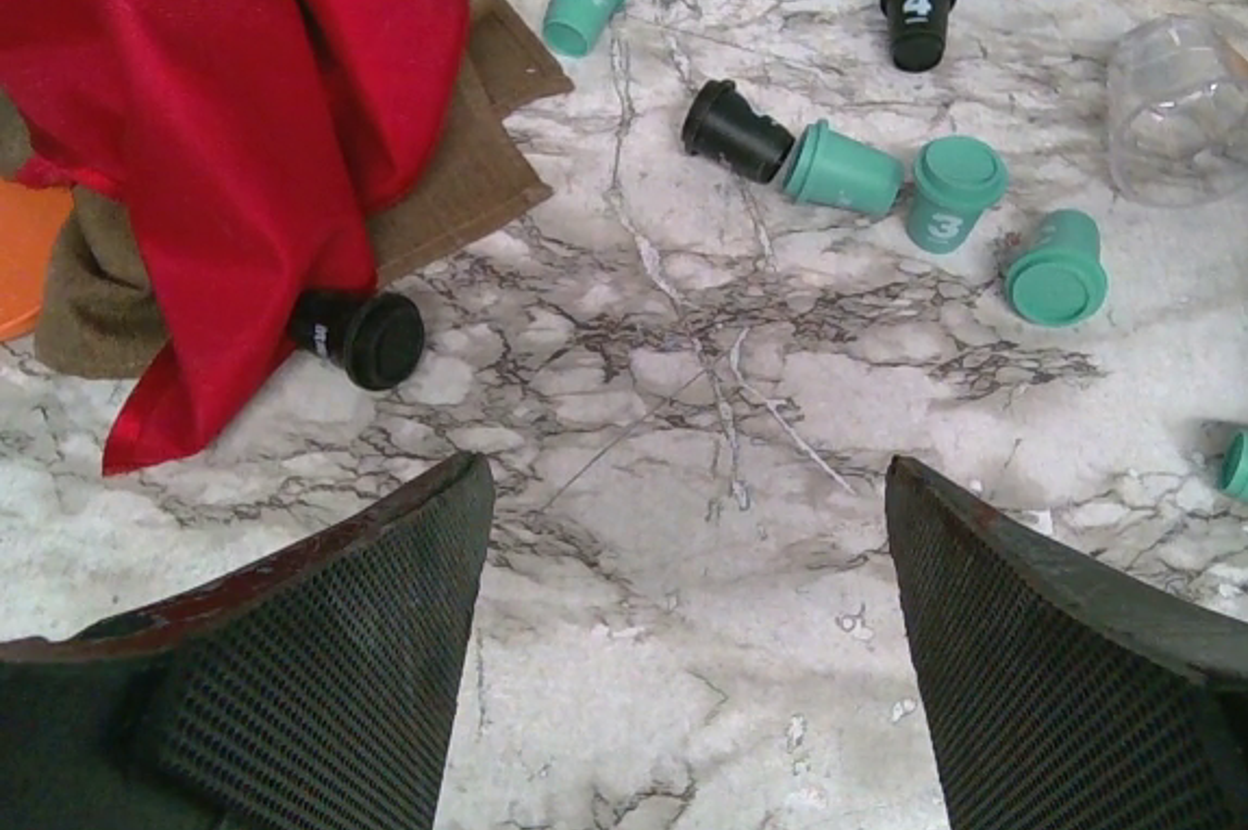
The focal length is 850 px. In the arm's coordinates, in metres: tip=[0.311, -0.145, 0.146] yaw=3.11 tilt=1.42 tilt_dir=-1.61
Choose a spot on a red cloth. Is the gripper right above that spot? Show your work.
Red cloth: pixel (229, 53)
Going straight down, the gripper lands at: (659, 657)
Error right in the picture ≈ -0.143 m
Error up in the picture ≈ 0.168 m
Picture right, in the arm's axes = (cos(yaw), sin(yaw)) = (cos(3.11), sin(3.11)) = (-1.000, 0.032)
Picture up, in the arm's axes = (-sin(yaw), cos(yaw)) = (-0.032, -1.000)
Move = error right × picture right + error up × picture up = -0.143 × (-1.000, 0.032) + 0.168 × (-0.032, -1.000) = (0.138, -0.173) m
New position = tip + move = (0.311, -0.145) + (0.138, -0.173) = (0.449, -0.318) m
Distance to move = √(0.138² + (-0.173)²) = 0.221 m
Lined up (within 0.02 m)? 0.221 ≥ 0.02, so no
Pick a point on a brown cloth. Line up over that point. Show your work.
Brown cloth: pixel (98, 322)
Going straight down, the gripper lands at: (659, 657)
Error right in the picture ≈ -0.203 m
Error up in the picture ≈ 0.109 m
Picture right, in the arm's axes = (cos(yaw), sin(yaw)) = (cos(3.11), sin(3.11)) = (-1.000, 0.032)
Picture up, in the arm's axes = (-sin(yaw), cos(yaw)) = (-0.032, -1.000)
Move = error right × picture right + error up × picture up = -0.203 × (-1.000, 0.032) + 0.109 × (-0.032, -1.000) = (0.200, -0.115) m
New position = tip + move = (0.311, -0.145) + (0.200, -0.115) = (0.511, -0.260) m
Distance to move = √(0.200² + (-0.115)²) = 0.231 m
Already lined up (within 0.02 m)? 0.231 ≥ 0.02, so no
